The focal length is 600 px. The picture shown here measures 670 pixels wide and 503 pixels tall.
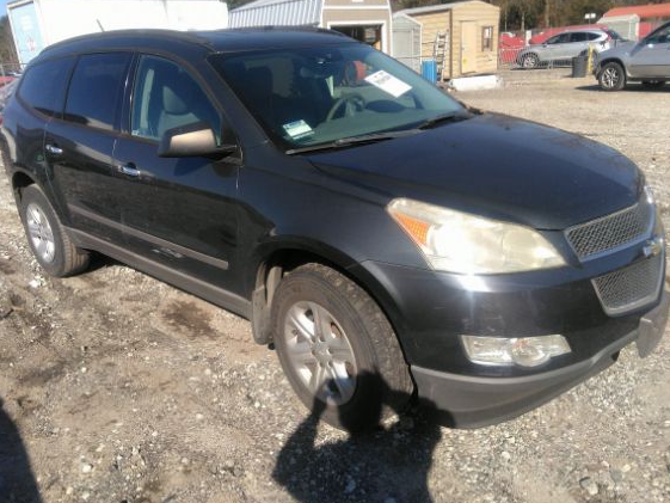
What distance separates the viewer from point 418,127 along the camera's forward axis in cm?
333

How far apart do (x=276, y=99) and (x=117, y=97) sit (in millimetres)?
1219

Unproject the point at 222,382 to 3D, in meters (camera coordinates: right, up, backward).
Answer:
(-0.64, -0.75, -3.45)

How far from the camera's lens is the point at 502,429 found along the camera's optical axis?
9.71ft

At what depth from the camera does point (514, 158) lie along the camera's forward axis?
2826 mm

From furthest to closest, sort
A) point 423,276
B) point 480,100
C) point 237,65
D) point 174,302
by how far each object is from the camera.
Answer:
point 480,100, point 174,302, point 237,65, point 423,276

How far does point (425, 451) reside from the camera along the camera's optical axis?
284 cm

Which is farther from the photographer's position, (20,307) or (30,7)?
(30,7)

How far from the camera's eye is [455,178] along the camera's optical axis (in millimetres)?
2594

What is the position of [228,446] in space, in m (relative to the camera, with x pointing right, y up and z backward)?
(-0.52, -0.94, -2.92)

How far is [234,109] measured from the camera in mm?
3074

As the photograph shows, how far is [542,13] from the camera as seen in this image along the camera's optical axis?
5285 centimetres

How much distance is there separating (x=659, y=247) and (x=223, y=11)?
66.0 ft

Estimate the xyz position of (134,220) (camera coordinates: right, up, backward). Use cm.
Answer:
(-125, 19, -373)

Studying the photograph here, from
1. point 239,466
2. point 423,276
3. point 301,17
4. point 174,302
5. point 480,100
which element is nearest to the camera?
point 423,276

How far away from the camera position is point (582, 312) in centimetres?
238

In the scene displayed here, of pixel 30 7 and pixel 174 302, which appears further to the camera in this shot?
pixel 30 7

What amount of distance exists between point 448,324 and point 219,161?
4.78 ft

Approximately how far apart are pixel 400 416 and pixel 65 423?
5.76 ft

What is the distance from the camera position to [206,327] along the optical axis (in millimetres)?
4122

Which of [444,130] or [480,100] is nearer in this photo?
[444,130]

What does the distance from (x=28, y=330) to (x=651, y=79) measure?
654 inches

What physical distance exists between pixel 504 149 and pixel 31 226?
4106 mm
